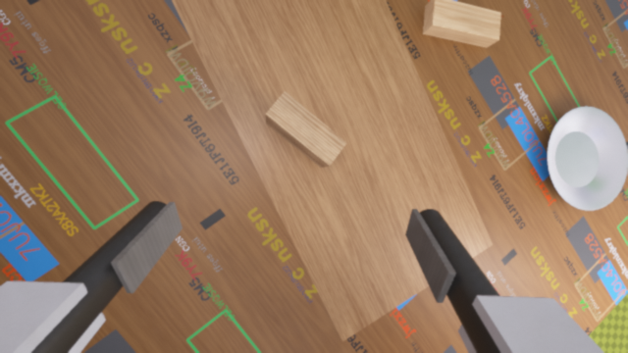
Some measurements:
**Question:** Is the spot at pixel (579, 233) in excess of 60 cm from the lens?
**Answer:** no

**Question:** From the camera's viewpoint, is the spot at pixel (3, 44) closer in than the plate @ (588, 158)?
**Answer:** yes

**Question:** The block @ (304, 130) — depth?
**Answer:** 25 cm

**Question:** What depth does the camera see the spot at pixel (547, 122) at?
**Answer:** 36 cm

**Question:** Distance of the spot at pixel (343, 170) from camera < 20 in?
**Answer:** yes

